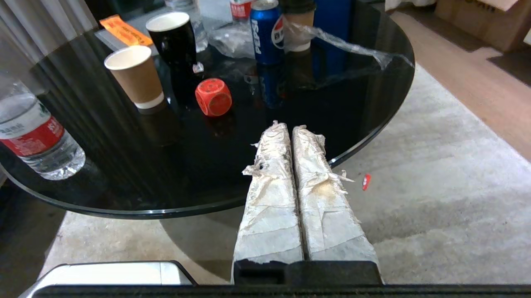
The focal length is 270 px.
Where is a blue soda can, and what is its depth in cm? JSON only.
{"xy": [266, 13], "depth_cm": 50.4}
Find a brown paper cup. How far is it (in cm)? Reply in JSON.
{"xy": [130, 63], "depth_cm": 45.3}
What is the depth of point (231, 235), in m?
0.78
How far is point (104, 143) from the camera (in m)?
0.46
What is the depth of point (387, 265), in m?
0.67
